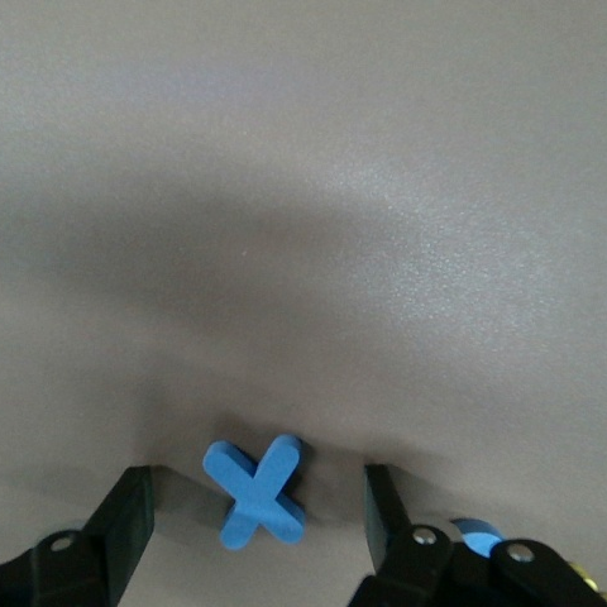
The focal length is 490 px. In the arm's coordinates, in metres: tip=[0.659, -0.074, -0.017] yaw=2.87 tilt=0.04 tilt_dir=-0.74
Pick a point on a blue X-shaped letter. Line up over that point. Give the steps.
Blue X-shaped letter: at (254, 486)
Where the gripper would land: (257, 483)
Error right in the picture ≈ 0.001 m
Error up in the picture ≈ 0.009 m
Picture right, in the arm's axes = (cos(yaw), sin(yaw)) = (cos(2.87), sin(2.87)) = (-0.963, 0.268)
Picture up, in the arm's axes = (-sin(yaw), cos(yaw)) = (-0.268, -0.963)
Move = error right * picture right + error up * picture up = 0.001 * (-0.963, 0.268) + 0.009 * (-0.268, -0.963) = (-0.003, -0.008) m
Goal = tip + move = (0.659, -0.074) + (-0.003, -0.008) = (0.656, -0.082) m
Distance to move = sqrt((-0.003)^2 + (-0.008)^2) = 0.009 m
Lined up already (within 0.02 m)? 0.009 < 0.02, so yes
